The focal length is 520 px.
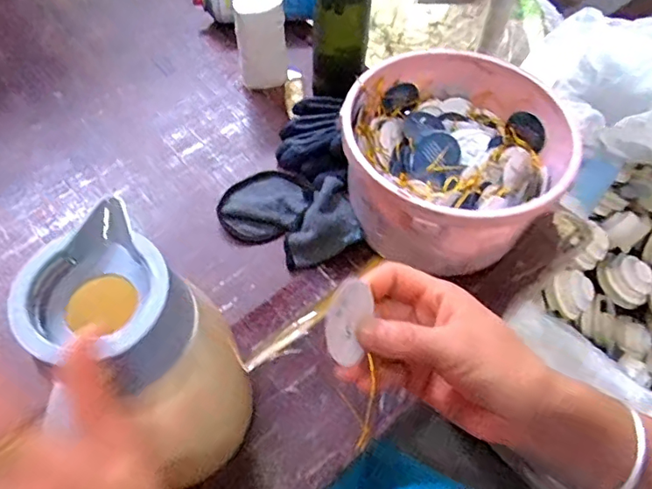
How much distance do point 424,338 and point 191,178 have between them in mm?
426

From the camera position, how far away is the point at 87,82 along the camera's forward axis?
0.735 m

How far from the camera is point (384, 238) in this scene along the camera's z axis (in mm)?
537

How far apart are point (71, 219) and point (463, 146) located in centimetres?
45.2

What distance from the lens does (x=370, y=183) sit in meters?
0.476

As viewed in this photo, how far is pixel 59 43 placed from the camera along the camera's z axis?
79.1 cm

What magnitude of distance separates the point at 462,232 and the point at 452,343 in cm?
19.3

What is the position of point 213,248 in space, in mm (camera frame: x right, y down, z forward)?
(-127, 5, 580)

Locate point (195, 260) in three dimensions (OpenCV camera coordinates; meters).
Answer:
(-0.144, 0.017, 0.570)

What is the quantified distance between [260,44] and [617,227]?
0.608 metres

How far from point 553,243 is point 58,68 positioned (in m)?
0.717

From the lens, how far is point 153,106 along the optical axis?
71.1 cm

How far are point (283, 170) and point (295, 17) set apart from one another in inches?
12.04

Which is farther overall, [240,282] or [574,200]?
[574,200]

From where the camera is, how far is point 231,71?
75.3 centimetres

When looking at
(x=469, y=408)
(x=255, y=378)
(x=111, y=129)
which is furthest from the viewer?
(x=111, y=129)

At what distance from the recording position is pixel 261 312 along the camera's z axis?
0.535m

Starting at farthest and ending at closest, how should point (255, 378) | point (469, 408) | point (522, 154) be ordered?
point (522, 154) > point (255, 378) > point (469, 408)

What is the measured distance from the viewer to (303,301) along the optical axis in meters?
0.546

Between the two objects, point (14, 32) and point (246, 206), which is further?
point (14, 32)

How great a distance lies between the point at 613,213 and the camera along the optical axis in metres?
0.837

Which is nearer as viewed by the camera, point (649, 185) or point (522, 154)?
point (522, 154)

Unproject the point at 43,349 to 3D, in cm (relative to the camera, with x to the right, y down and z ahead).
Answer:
(-14.7, 5.5, 26.6)
